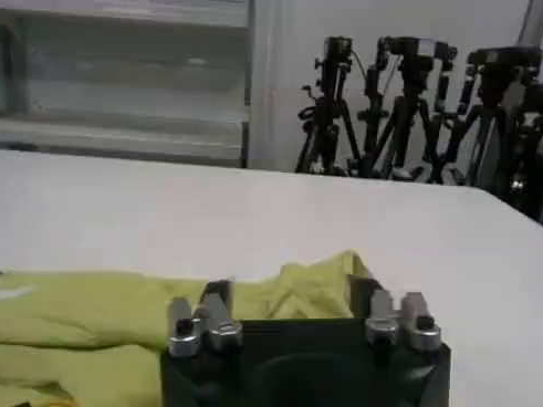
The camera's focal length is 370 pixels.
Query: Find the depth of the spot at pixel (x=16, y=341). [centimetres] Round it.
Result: 23 cm.
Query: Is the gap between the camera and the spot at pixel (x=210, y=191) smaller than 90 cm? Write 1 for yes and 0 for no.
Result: 1
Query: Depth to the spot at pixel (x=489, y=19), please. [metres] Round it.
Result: 1.50 m.
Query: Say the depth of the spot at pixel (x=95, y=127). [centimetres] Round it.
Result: 122 cm.
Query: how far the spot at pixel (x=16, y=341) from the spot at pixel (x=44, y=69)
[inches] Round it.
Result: 59 in.
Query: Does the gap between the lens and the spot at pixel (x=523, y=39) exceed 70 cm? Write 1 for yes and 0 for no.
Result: 1
